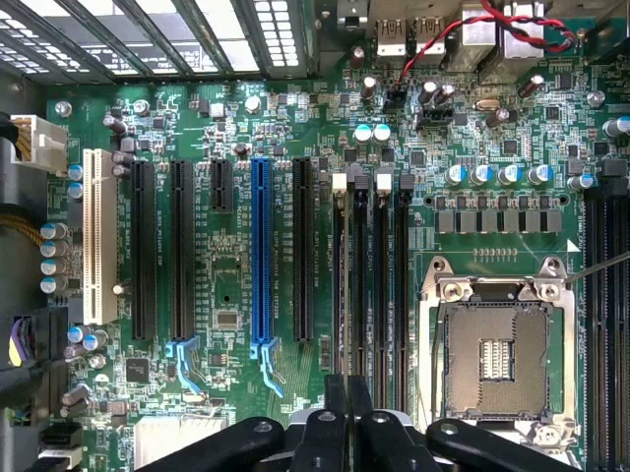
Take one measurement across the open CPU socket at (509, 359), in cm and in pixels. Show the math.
Physical size ≈ 7.7 cm
Edge pixels: (419, 359), (574, 359)
Size in the image = 574 - 419 = 155 px
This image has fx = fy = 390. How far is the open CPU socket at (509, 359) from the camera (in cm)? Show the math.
Distance = focal length · physical size / size in the image = 390 · 7.7 / 155 = 19.4 cm
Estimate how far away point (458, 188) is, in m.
0.194
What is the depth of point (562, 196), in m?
0.191
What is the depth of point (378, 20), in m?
0.177
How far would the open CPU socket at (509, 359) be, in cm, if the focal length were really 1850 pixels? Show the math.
Distance = focal length · physical size / size in the image = 1850 · 7.7 / 155 = 91.9 cm
